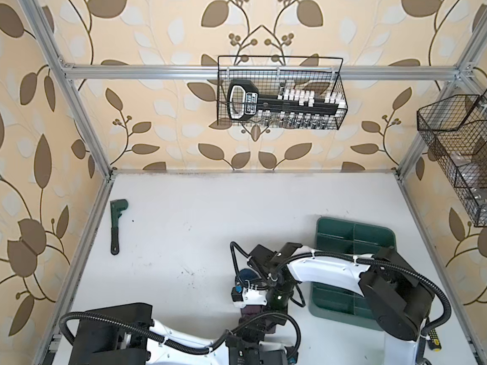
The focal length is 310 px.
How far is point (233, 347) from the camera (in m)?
0.58
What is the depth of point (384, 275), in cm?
54.1
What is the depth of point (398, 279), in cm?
53.4
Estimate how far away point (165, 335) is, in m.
0.47
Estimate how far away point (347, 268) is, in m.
0.55
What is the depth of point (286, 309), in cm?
78.1
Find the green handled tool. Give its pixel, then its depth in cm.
(114, 227), 105.3 cm
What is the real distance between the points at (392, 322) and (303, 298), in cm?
24.8
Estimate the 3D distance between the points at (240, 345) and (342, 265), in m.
0.25
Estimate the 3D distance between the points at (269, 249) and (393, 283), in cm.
29.0
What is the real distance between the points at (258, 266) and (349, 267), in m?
0.26
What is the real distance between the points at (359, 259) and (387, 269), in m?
0.05
